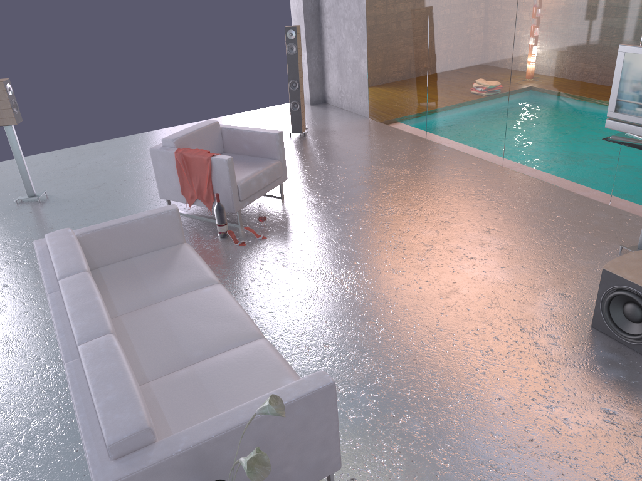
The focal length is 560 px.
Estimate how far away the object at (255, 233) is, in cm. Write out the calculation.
Opposite edges: (244, 226), (266, 239)
Actual size: about 23.6 cm
Apparent size = sqrt((266 - 244)^2 + (239 - 226)^2) = 26 px
Distance = focal length * actual size / apparent size = 560 * 23.6 / 26 = 508.3 cm
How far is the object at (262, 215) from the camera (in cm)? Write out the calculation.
Opposite edges: (258, 203), (264, 225)
Actual size: about 22.1 cm
Apparent size = sqrt((264 - 258)^2 + (225 - 203)^2) = 23 px
Distance = focal length * actual size / apparent size = 560 * 22.1 / 23 = 538.1 cm
